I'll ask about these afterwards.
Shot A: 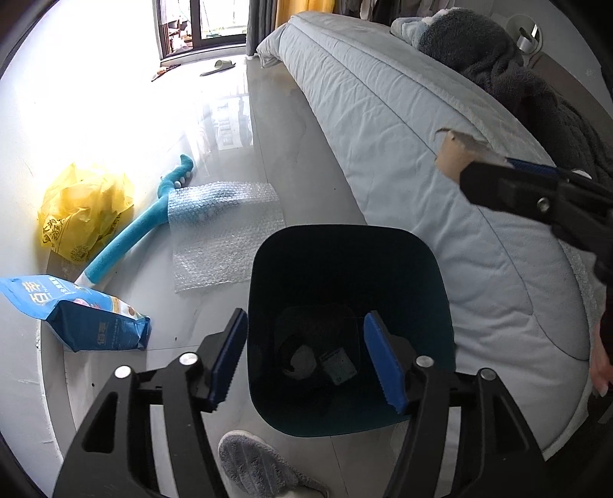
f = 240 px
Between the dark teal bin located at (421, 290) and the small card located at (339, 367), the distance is 250 millimetres.
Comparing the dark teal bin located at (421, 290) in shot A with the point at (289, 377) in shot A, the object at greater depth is the point at (289, 377) in shot A.
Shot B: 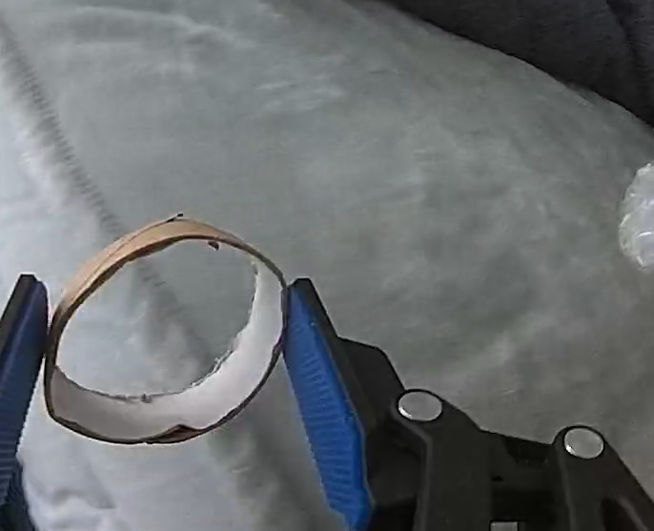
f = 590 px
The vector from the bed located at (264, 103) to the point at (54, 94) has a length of 90 millimetres.
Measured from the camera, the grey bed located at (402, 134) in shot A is 265 millimetres away.
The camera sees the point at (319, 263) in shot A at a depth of 313 millimetres.
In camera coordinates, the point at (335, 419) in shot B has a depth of 92 millimetres.
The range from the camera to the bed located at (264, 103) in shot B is 243 millimetres.
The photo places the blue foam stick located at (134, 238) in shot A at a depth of 489 millimetres.
